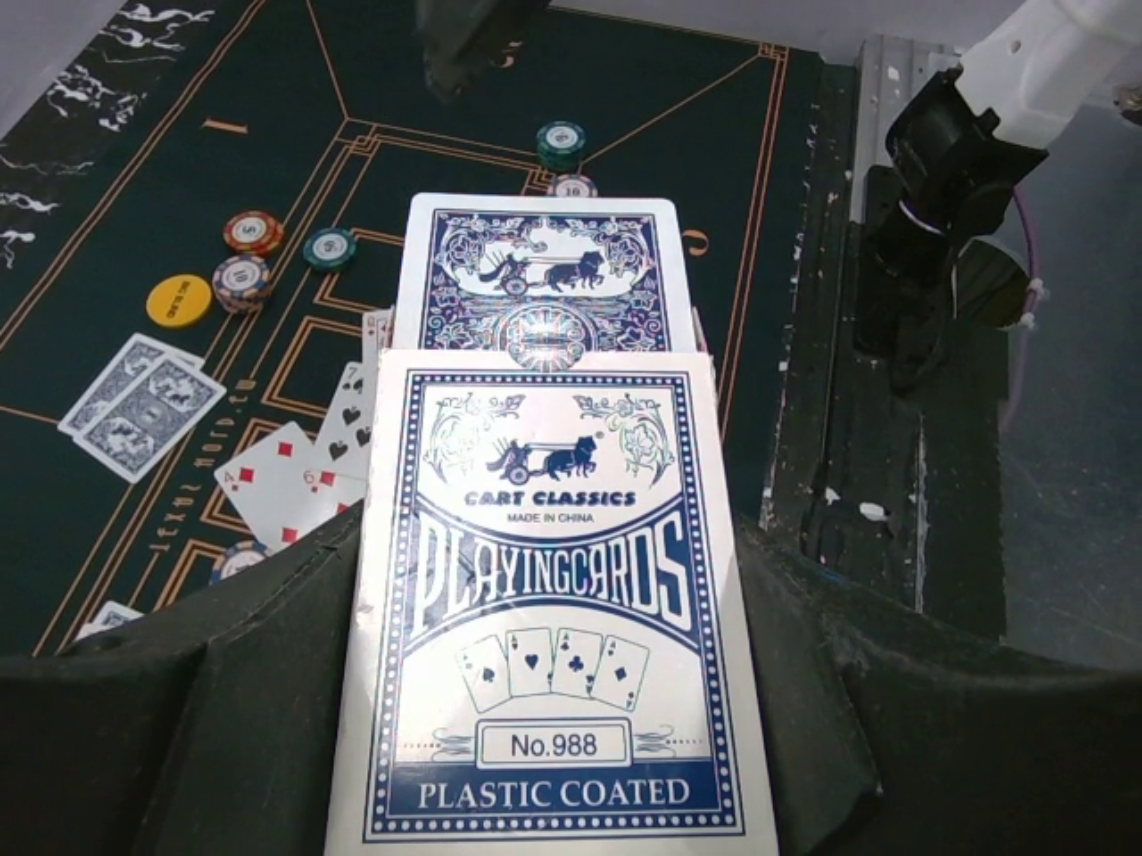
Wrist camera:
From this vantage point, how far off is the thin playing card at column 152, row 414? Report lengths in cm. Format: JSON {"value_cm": 48.7}
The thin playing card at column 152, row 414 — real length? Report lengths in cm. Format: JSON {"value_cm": 8.7}
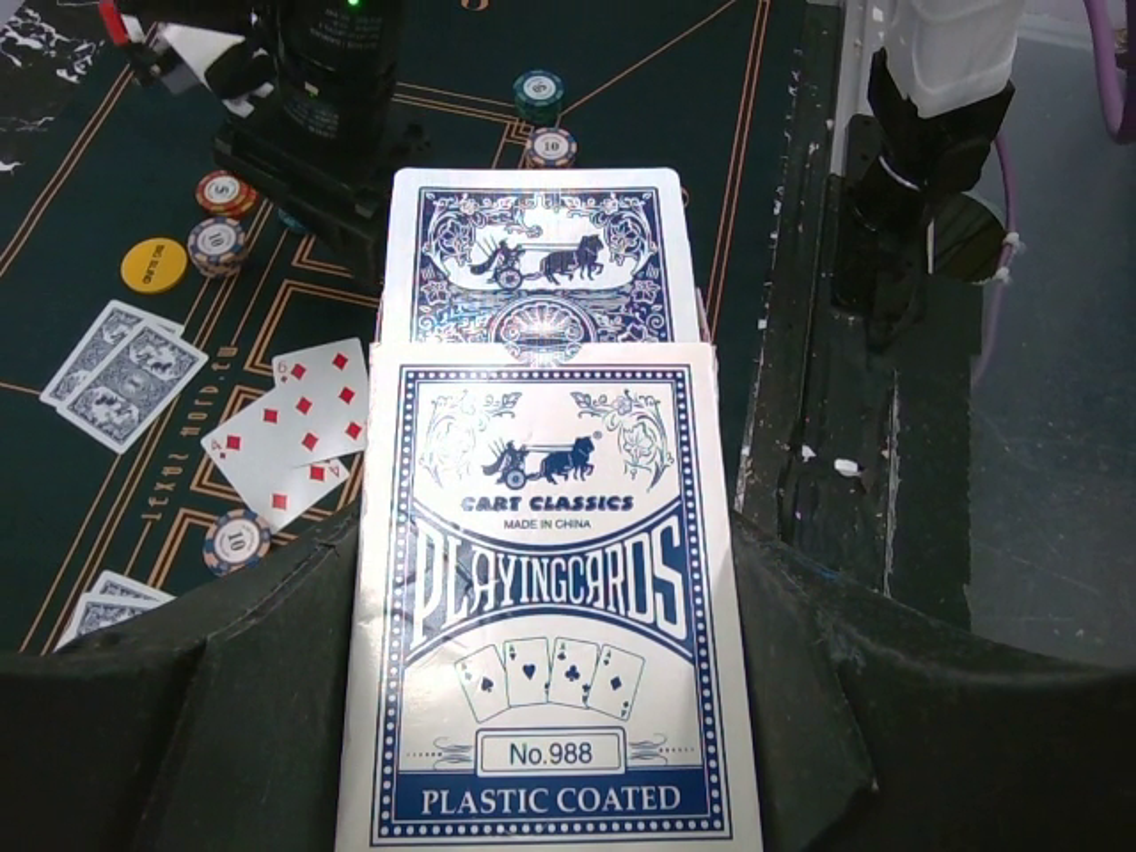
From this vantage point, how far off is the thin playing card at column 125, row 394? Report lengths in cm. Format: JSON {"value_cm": 48.0}
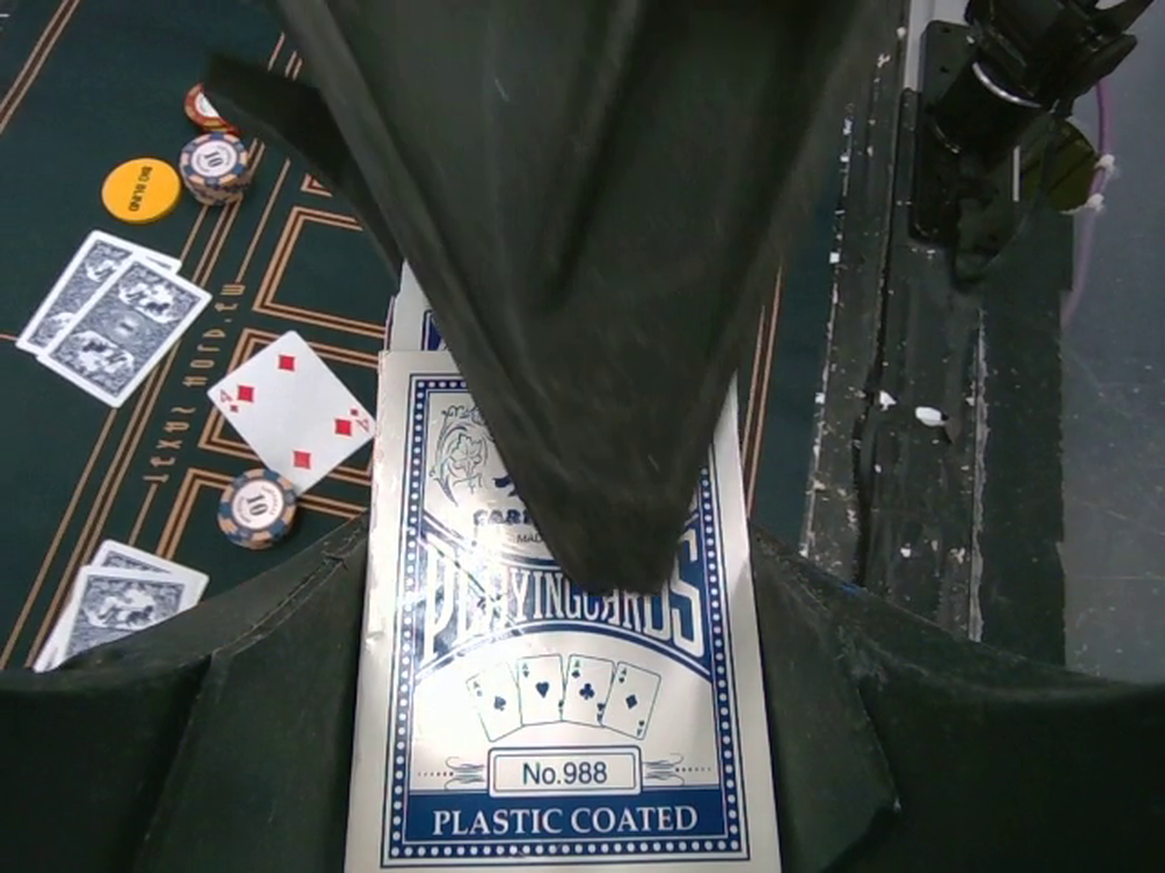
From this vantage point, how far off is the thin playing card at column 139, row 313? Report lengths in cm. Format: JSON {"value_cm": 43.5}
